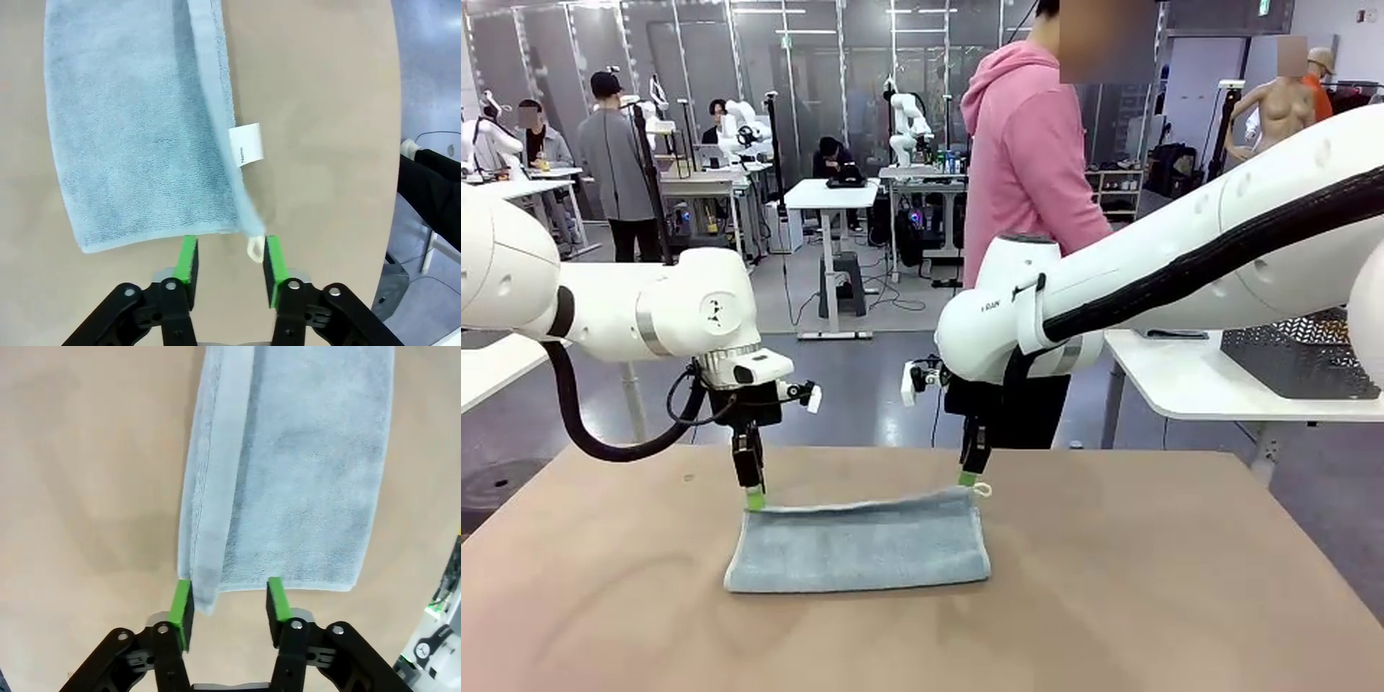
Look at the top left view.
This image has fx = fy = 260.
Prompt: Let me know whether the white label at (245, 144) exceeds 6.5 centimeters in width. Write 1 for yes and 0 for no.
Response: 0

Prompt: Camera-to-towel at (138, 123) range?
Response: Around 20.3 centimeters.

